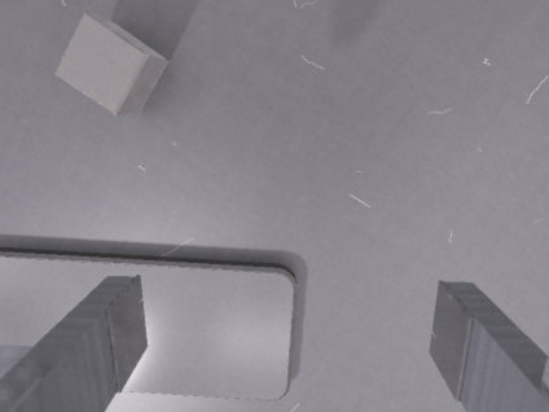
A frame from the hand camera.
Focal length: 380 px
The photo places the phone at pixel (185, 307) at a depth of eighteen centimetres.
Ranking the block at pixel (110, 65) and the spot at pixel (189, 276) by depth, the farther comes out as the spot at pixel (189, 276).
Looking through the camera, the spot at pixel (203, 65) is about sixteen centimetres away.
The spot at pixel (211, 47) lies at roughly fifteen centimetres from the camera.
